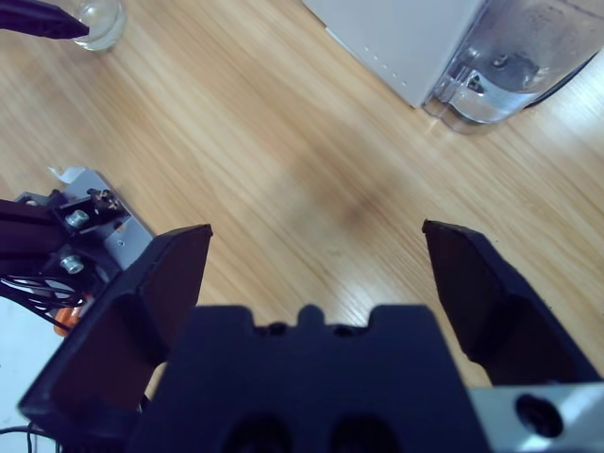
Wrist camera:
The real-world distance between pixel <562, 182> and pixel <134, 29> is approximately 461 millimetres.
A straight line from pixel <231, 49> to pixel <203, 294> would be 250 millimetres long.
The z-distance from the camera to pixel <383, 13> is 210 millimetres.
